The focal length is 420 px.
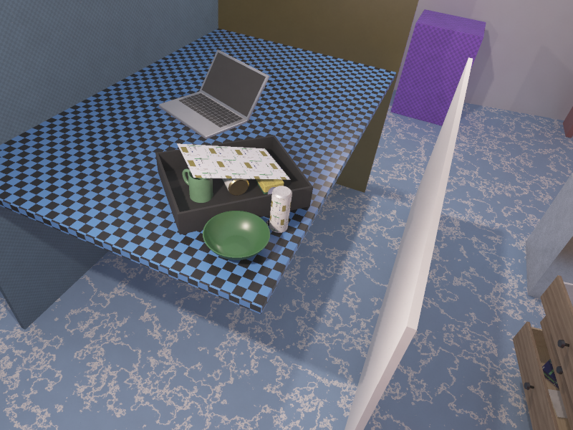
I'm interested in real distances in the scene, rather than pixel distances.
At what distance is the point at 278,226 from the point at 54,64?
3.324 ft

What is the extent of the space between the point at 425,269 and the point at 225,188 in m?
0.656

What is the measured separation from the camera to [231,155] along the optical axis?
1.305m

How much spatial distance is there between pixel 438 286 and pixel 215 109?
4.606ft

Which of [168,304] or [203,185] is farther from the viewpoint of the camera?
[168,304]

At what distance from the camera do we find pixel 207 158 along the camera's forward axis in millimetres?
1245

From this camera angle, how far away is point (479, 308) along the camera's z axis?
2060mm

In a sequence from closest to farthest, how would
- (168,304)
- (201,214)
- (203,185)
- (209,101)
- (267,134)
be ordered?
(201,214) < (203,185) < (267,134) < (209,101) < (168,304)

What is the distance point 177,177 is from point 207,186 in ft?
0.538

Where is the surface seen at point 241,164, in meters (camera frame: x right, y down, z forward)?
(-0.138, -0.153, 1.266)

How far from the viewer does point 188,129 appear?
1.553m

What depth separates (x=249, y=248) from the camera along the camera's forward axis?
3.696 ft

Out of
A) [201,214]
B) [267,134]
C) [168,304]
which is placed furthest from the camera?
[168,304]

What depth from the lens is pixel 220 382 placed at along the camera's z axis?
5.443 feet

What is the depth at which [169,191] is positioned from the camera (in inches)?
45.69

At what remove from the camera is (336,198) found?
102.50 inches

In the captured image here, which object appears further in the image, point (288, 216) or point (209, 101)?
point (209, 101)

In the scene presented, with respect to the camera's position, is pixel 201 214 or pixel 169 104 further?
pixel 169 104

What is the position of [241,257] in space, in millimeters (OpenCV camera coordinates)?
(-111, 106, 1039)

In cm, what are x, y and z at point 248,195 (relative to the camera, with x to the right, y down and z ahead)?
(-11.6, -6.1, 129.5)

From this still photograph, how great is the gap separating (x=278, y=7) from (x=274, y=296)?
148.5 centimetres

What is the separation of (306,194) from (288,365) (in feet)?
2.778

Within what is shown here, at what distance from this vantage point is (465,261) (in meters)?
2.297
